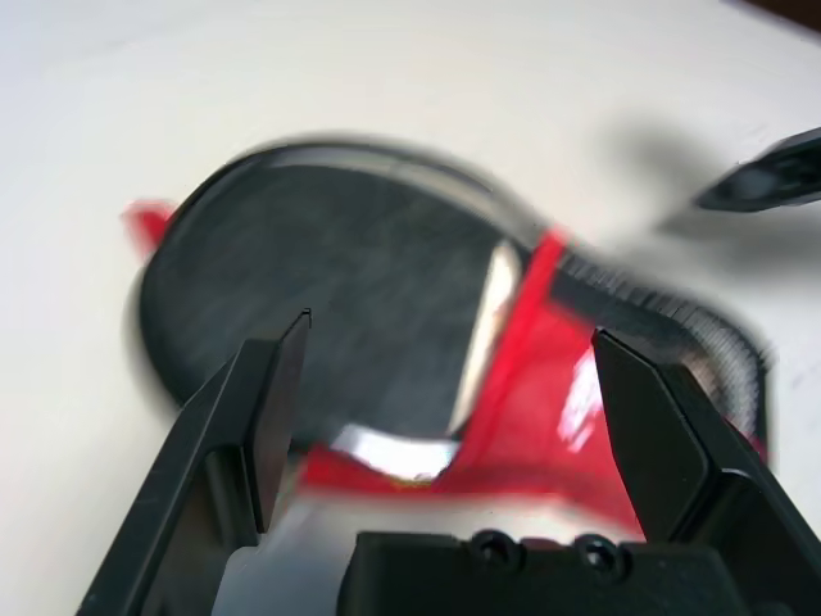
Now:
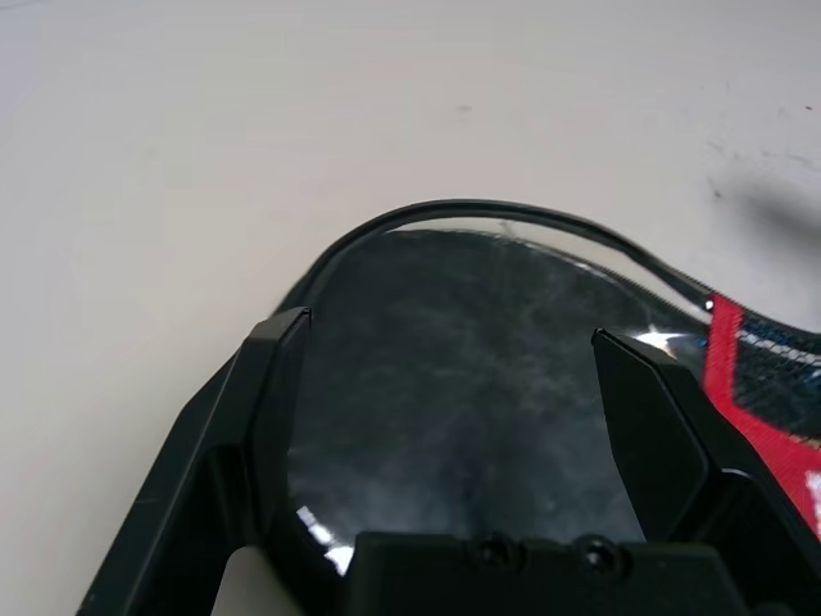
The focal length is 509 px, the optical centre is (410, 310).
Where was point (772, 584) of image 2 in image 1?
on the gripper
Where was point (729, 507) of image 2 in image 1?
on the gripper
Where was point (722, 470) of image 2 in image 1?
on the gripper
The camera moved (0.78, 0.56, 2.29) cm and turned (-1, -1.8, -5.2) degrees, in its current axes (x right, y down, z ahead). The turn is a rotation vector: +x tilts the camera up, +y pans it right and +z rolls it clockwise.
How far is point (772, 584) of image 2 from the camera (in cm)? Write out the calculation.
Match in image 1: it moves with the camera, so can't triangulate
Depth ≈ 7.1 cm
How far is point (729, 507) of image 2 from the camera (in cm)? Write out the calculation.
Match in image 1: it moves with the camera, so can't triangulate
Depth ≈ 7.9 cm
